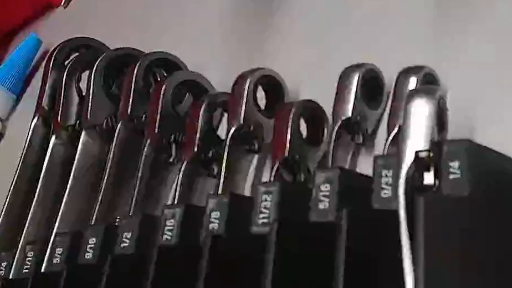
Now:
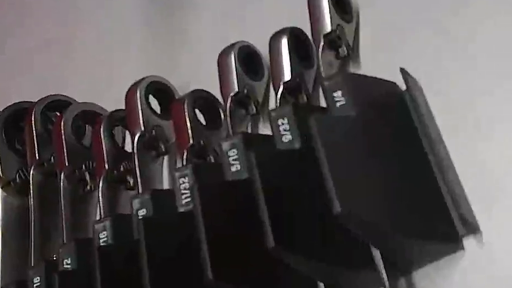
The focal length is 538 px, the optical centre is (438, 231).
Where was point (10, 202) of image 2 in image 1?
[90, 147]
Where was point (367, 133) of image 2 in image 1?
moved
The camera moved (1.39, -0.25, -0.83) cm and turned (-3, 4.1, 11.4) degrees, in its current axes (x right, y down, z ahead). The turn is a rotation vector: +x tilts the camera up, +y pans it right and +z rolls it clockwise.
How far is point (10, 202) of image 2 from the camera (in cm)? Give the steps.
Same point in image 1: (90, 147)
Lens distortion: too large to triangulate
Depth by eye: about 19.5 cm
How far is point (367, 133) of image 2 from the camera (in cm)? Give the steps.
Same point in image 1: it moved, so can't triangulate
Depth by eye: about 14.1 cm
